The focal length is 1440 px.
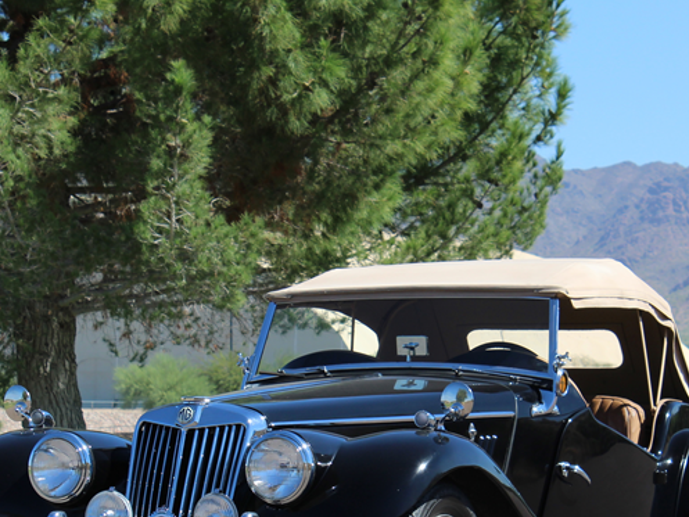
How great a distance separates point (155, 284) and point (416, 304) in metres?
10.2

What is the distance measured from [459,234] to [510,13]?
10.6 ft

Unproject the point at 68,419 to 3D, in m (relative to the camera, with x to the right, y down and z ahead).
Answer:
(-3.60, 2.10, 18.87)

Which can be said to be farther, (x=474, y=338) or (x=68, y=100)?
(x=68, y=100)

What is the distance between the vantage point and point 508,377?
7.02 m

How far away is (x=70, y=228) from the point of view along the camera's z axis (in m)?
17.0

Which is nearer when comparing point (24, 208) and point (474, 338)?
point (474, 338)

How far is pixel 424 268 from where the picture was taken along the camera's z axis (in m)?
7.93

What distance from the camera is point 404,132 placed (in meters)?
18.0

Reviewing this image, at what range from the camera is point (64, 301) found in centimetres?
1821

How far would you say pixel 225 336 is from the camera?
21.4 meters

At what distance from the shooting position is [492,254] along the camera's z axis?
20.0 metres

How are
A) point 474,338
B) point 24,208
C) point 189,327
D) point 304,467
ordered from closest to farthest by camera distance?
point 304,467, point 474,338, point 24,208, point 189,327

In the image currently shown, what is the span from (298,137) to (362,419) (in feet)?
38.0

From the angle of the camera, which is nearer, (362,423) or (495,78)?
(362,423)

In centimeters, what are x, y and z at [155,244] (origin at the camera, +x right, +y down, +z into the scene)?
(-215, -15, 1659)

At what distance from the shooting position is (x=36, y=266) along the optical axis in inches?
668

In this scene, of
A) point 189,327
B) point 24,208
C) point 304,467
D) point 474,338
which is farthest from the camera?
point 189,327

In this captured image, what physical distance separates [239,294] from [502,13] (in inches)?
243

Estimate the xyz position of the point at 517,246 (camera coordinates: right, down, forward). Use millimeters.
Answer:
(2536, -182, 21089)

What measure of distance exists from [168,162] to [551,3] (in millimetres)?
6567

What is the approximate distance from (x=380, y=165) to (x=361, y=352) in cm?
1070

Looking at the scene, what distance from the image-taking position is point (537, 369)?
7.10 metres
